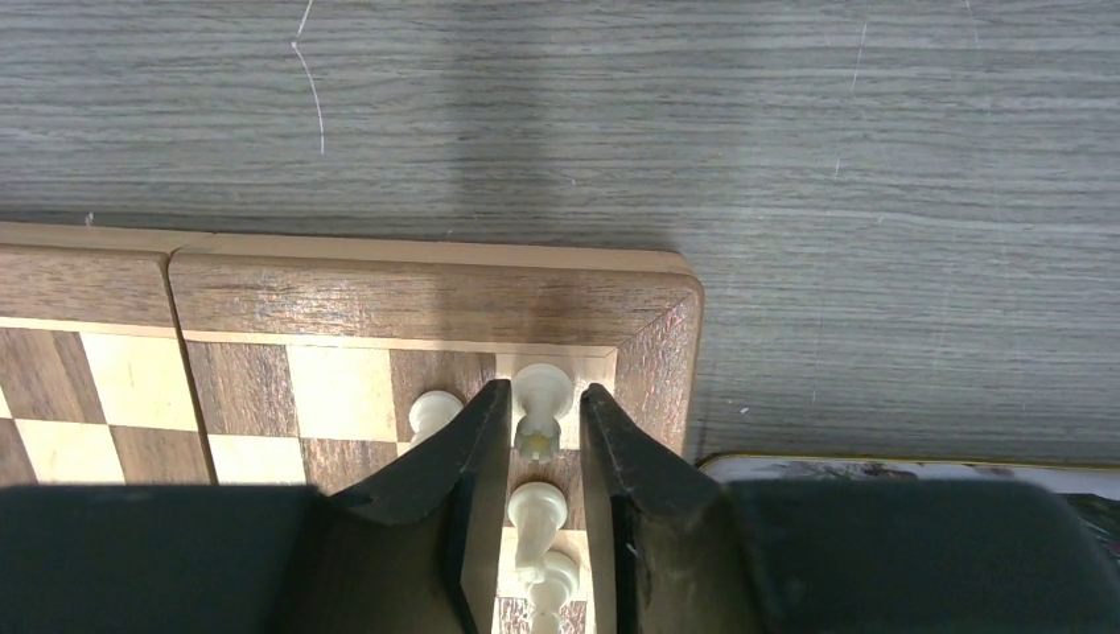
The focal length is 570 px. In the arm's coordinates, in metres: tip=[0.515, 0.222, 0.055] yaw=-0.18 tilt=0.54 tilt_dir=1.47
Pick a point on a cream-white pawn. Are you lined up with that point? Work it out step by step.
Cream-white pawn: pixel (538, 505)
Going straight down, the gripper lands at: (542, 386)
Gap right in the picture ≈ -0.001 m
Gap up in the picture ≈ -0.039 m
Picture right, in the arm's axes = (cos(yaw), sin(yaw)) = (cos(-0.18), sin(-0.18)) = (0.984, -0.179)
Picture up, in the arm's axes = (-sin(yaw), cos(yaw)) = (0.179, 0.984)
Move = gap right × picture right + gap up × picture up = -0.001 × (0.984, -0.179) + (-0.039) × (0.179, 0.984) = (-0.008, -0.038) m
New position = tip + move = (0.515, 0.222) + (-0.008, -0.038) = (0.507, 0.184) m
Length of the move = √((-0.008)² + (-0.038)²) = 0.039 m
Lined up (within 0.02 m)? 0.039 ≥ 0.02, so no
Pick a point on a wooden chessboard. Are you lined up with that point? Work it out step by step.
Wooden chessboard: pixel (328, 326)
Going straight down, the gripper lands at: (542, 386)
Gap right in the picture ≈ -0.059 m
Gap up in the picture ≈ 0.015 m
Picture right, in the arm's axes = (cos(yaw), sin(yaw)) = (cos(-0.18), sin(-0.18)) = (0.984, -0.179)
Picture up, in the arm's axes = (-sin(yaw), cos(yaw)) = (0.179, 0.984)
Move = gap right × picture right + gap up × picture up = -0.059 × (0.984, -0.179) + 0.015 × (0.179, 0.984) = (-0.055, 0.025) m
New position = tip + move = (0.515, 0.222) + (-0.055, 0.025) = (0.460, 0.247) m
Length of the move = √((-0.055)² + 0.025²) = 0.060 m
Lined up (within 0.02 m)? 0.060 ≥ 0.02, so no
